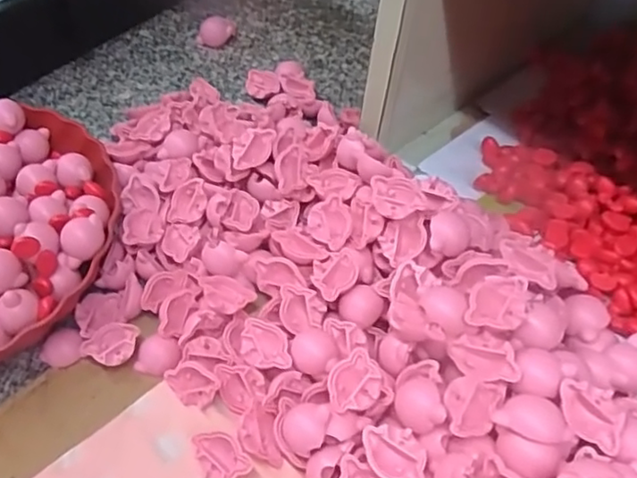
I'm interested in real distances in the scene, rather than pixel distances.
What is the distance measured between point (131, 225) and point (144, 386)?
0.11 meters

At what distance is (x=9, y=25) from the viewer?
1.628 ft

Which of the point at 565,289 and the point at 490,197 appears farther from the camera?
the point at 490,197

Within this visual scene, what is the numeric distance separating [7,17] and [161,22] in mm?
172

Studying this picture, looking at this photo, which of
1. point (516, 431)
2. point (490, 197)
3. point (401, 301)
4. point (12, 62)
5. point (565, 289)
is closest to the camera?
point (516, 431)

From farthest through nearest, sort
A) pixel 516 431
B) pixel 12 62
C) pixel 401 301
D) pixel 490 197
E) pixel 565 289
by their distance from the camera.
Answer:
pixel 12 62 → pixel 490 197 → pixel 565 289 → pixel 401 301 → pixel 516 431

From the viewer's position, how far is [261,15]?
64.0 centimetres

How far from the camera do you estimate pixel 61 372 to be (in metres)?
0.38

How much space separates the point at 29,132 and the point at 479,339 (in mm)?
358

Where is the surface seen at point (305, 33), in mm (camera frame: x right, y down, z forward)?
(-17, -204, 626)

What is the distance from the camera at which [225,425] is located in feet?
1.23

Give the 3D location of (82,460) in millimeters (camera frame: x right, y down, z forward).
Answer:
(-138, 130, 346)

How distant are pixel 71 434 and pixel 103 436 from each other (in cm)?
1.9

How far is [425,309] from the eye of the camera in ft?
1.20

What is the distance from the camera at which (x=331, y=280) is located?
0.40m

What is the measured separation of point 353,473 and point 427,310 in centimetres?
9.7

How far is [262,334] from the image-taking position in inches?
15.13

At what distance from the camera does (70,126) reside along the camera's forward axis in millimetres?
461

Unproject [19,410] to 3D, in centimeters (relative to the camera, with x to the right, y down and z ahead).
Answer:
(-18.8, 10.8, 36.4)

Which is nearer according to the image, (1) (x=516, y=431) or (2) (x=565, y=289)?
(1) (x=516, y=431)

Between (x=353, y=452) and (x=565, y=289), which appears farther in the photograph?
(x=565, y=289)

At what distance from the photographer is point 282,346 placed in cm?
38.0

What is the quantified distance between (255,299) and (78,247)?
0.12 meters
